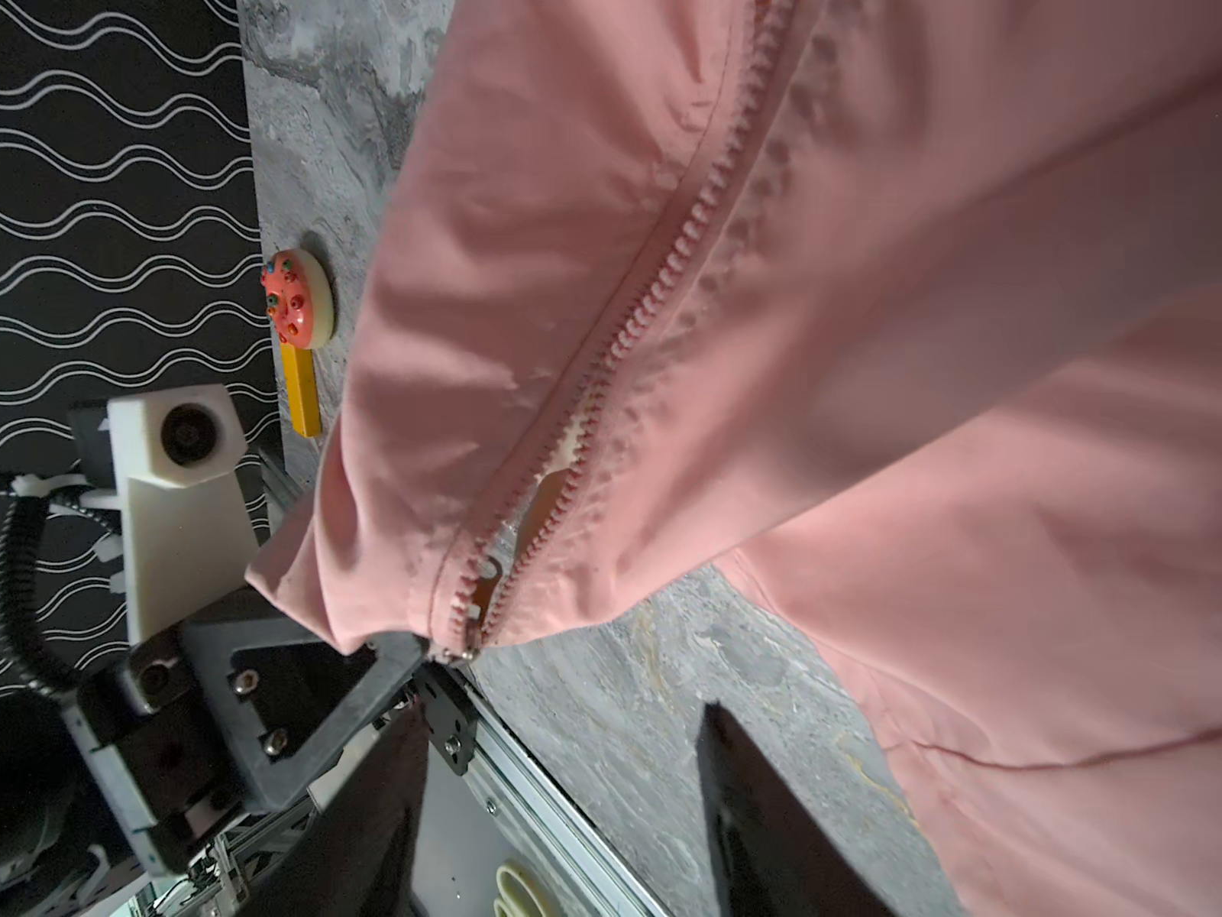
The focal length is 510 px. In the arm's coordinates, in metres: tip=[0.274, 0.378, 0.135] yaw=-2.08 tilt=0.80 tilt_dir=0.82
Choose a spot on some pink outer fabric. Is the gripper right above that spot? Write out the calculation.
Pink outer fabric: pixel (1038, 619)
Where the gripper would land: (791, 535)
Offset right in the picture ≈ 0.062 m
Offset up in the picture ≈ -0.002 m
Picture right, in the arm's axes = (cos(yaw), sin(yaw)) = (cos(-2.08), sin(-2.08)) = (-0.487, -0.873)
Picture up, in the arm's axes = (-sin(yaw), cos(yaw)) = (0.873, -0.487)
Move = offset right × picture right + offset up × picture up = 0.062 × (-0.487, -0.873) + (-0.002) × (0.873, -0.487) = (-0.032, -0.053) m
Goal = tip + move = (0.274, 0.378) + (-0.032, -0.053) = (0.242, 0.325) m
Length of the move = √((-0.032)² + (-0.053)²) = 0.062 m
Lined up (within 0.02 m)? 0.062 ≥ 0.02, so no
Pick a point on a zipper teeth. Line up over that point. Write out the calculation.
Zipper teeth: pixel (635, 322)
Where the gripper would land: (791, 535)
Offset right in the picture ≈ -0.018 m
Offset up in the picture ≈ 0.068 m
Picture right, in the arm's axes = (cos(yaw), sin(yaw)) = (cos(-2.08), sin(-2.08)) = (-0.487, -0.873)
Picture up, in the arm's axes = (-sin(yaw), cos(yaw)) = (0.873, -0.487)
Move = offset right × picture right + offset up × picture up = -0.018 × (-0.487, -0.873) + 0.068 × (0.873, -0.487) = (0.068, -0.017) m
Goal = tip + move = (0.274, 0.378) + (0.068, -0.017) = (0.342, 0.361) m
Length of the move = √(0.068² + (-0.017)²) = 0.070 m
Lined up already (within 0.02 m)? 0.070 ≥ 0.02, so no
